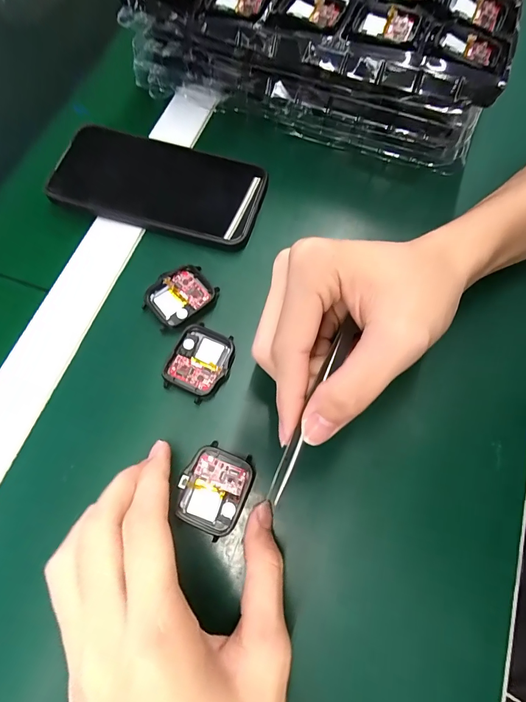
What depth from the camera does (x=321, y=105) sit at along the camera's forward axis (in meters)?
0.28

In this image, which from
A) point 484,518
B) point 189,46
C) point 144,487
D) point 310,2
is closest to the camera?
point 144,487

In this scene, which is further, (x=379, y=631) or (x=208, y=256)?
(x=208, y=256)

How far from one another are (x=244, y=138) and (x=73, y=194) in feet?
0.52

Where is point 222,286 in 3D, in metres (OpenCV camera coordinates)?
(-0.030, -0.048, 0.272)

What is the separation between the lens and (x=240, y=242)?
0.888 feet

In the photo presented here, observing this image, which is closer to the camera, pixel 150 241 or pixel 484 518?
pixel 484 518

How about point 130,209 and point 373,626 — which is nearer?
point 373,626

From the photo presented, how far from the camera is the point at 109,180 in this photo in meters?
0.28

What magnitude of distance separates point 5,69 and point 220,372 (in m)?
1.50

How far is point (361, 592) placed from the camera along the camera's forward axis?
0.709 feet

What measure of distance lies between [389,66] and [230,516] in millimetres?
297

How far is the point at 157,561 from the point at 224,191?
24.8cm

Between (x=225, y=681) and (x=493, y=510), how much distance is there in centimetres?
17.8

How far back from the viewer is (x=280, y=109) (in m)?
0.30

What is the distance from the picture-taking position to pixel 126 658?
5.35 inches

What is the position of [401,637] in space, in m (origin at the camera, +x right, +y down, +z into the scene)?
(0.076, 0.158, 0.203)

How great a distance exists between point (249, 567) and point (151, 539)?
0.175 feet

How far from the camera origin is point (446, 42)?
237mm

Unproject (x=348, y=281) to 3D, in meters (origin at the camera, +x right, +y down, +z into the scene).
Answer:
(0.041, -0.033, 0.175)

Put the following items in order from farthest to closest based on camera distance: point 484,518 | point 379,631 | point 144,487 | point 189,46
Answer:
point 189,46 > point 484,518 > point 379,631 > point 144,487

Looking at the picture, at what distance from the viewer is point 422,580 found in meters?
0.22

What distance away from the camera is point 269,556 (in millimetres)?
185
